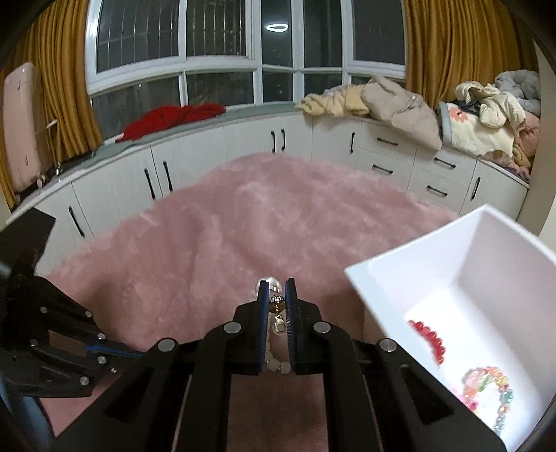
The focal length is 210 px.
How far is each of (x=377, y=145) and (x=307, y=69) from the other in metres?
1.264

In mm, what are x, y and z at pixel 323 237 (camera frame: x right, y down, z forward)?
(53, 8, 247)

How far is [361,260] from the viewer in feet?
0.718

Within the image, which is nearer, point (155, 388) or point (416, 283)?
point (155, 388)

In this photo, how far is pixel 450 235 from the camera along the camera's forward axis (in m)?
0.141

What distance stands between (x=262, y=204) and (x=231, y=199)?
53mm

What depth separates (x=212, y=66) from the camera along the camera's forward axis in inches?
45.70

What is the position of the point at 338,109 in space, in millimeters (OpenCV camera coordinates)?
(357, -716, 1083)

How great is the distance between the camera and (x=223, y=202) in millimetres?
312

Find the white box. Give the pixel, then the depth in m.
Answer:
[452,226], 0.137 m

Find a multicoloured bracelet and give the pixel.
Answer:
(488,379)

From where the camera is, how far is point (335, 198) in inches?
11.72

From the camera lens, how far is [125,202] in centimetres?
68.0

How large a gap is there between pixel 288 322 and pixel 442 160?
1208 millimetres

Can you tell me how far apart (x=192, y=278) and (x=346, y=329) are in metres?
0.160

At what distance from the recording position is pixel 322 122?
1.247m

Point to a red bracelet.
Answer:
[427, 337]

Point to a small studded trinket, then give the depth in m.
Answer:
[277,299], 0.118 m

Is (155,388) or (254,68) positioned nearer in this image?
(155,388)

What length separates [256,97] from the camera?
5.192 ft
